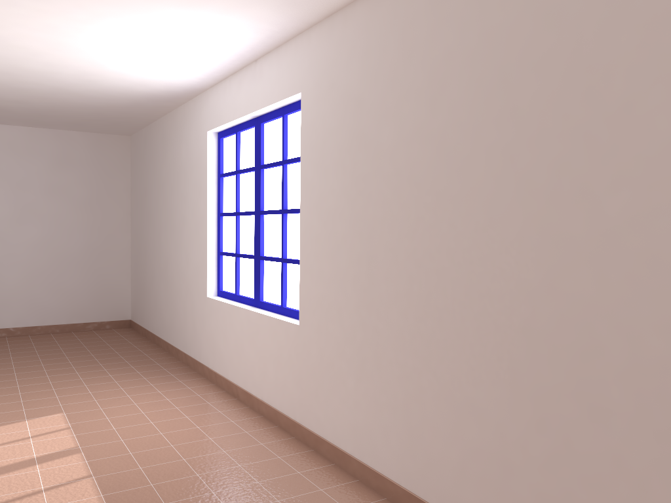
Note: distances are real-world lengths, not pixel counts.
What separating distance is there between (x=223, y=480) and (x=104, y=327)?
5064 millimetres

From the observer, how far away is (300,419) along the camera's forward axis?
142 inches

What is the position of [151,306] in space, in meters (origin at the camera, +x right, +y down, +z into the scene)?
(-2.14, 0.63, 6.73)

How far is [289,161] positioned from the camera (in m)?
3.90

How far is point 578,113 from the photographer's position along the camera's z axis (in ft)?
6.27

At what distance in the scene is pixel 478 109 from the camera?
2.30 m

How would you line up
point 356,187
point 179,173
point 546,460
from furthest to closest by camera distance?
point 179,173, point 356,187, point 546,460

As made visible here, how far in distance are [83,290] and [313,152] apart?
16.6 ft

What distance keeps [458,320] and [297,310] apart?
1626mm

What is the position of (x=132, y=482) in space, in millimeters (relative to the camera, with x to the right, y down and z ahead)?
(-1037, 1181, 2971)

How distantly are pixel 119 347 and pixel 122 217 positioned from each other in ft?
6.43

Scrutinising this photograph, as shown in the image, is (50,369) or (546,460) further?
(50,369)

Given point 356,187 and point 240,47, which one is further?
point 240,47

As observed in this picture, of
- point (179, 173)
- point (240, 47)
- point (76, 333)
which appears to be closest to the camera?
point (240, 47)

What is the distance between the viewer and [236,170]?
4.70 metres

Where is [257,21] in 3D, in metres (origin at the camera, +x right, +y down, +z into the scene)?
(-0.45, -1.32, 3.34)

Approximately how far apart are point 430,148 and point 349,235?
0.75 m

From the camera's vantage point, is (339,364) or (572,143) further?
(339,364)

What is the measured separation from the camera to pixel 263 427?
12.5 ft

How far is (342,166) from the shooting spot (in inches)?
124

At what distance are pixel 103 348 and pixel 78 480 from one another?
3.51 meters

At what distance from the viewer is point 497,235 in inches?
87.3

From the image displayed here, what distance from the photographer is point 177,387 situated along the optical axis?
15.6 ft
